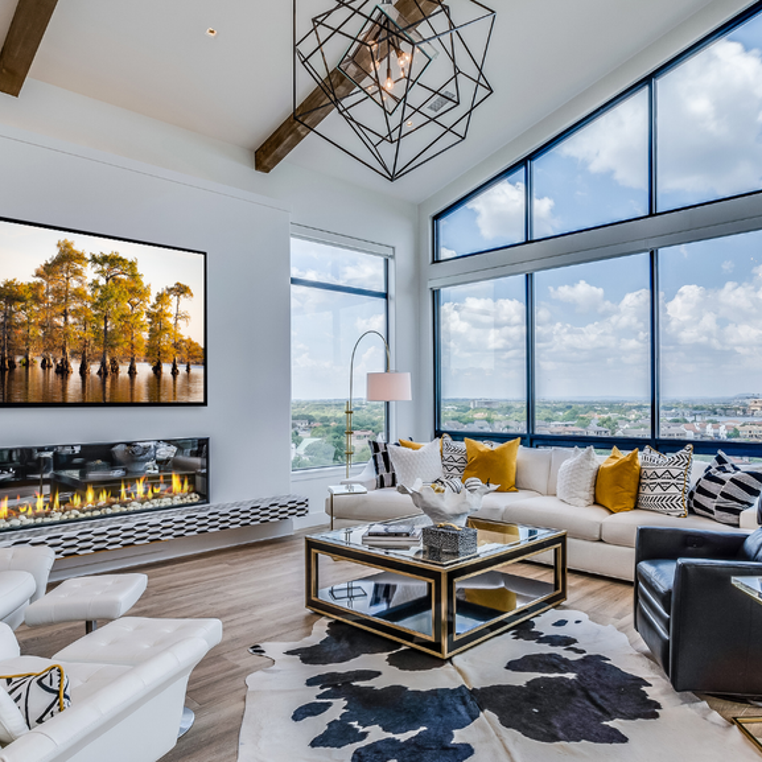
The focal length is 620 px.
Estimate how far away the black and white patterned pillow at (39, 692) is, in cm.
145.9
